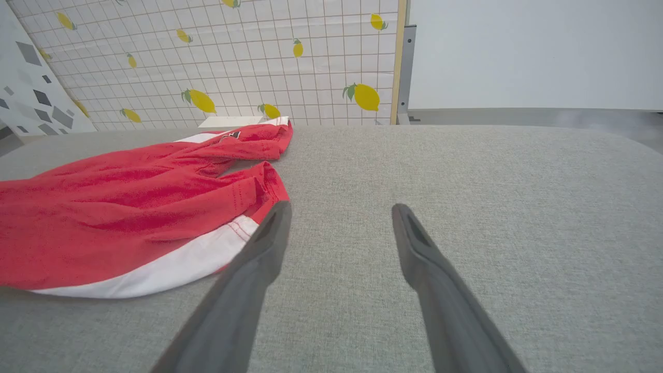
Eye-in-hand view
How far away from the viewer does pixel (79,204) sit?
8.0 inches.
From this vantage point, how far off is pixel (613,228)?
8.1 inches.
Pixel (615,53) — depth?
31.5 inches.
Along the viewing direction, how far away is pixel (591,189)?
9.5 inches.
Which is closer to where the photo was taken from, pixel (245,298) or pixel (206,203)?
Pixel (245,298).
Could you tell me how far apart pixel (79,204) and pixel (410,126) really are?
15.2 inches.
